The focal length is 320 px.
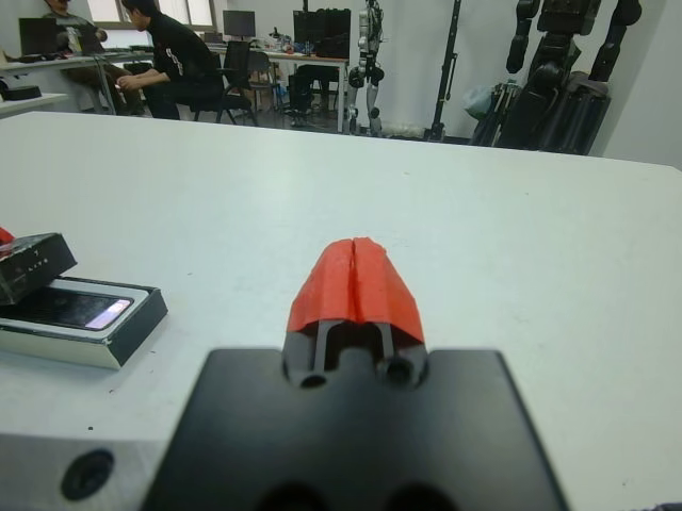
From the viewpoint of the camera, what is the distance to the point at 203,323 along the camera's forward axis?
20.6 cm

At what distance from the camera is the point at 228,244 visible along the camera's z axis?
0.288m

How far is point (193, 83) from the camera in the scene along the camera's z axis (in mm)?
2250

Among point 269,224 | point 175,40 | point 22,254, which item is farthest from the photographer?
point 175,40

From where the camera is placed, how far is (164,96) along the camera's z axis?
2.260 m

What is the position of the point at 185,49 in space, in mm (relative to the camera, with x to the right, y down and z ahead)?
(-1111, -1522, 2111)

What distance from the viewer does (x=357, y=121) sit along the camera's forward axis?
3.017 metres

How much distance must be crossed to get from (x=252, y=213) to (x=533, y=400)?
30.0 cm

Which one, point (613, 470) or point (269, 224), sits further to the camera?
point (269, 224)

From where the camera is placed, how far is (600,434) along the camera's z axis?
0.508ft

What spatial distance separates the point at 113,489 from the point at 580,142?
2389 millimetres

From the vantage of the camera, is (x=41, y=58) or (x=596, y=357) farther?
(x=41, y=58)

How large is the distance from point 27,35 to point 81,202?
10.194 ft

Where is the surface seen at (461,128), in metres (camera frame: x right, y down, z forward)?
(1.000, -1.336, 2.871)

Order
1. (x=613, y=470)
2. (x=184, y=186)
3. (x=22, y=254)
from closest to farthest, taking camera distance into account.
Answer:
(x=613, y=470) → (x=22, y=254) → (x=184, y=186)

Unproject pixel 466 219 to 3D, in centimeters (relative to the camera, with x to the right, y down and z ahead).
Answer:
(12.8, -6.2, 35.4)

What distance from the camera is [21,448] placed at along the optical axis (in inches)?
5.37

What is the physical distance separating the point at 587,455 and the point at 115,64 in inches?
150.00

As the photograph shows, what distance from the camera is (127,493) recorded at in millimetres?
125

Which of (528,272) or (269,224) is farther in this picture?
(269,224)

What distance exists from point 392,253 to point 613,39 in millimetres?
1596

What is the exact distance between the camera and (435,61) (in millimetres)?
2636

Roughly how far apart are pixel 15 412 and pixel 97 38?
3.732m
